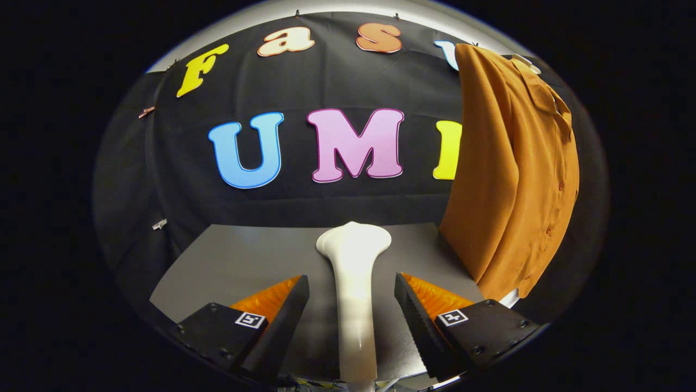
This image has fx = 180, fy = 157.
Question: Find out if the white garment steamer at <354, 272> is farther than 8 centimeters from the camera
(yes/no)
Answer: yes

Question: Estimate the distance between the camera and the grey table at <240, 261>. (in centimeters)
Answer: Depth: 24.8 centimeters.

Question: Quick one: depth of pixel <441, 268>? (in centimeters)
Answer: That's 23.5 centimeters.

Question: Is pixel <441, 234> more distant from the camera than 53 centimeters? (yes/no)
Answer: no

Question: What's the length of the vector from the white garment steamer at <354, 272> to the grey table at <240, 261>? (in centimeters)
Answer: Approximately 20.5 centimeters.

Question: Which is the closer of the two, pixel <478, 259> or pixel <488, 170>?
Answer: It looks like pixel <488, 170> is nearer.

Question: I want the one farther from the camera, pixel <380, 138> or pixel <318, 316>.
Answer: Pixel <380, 138>, by depth.

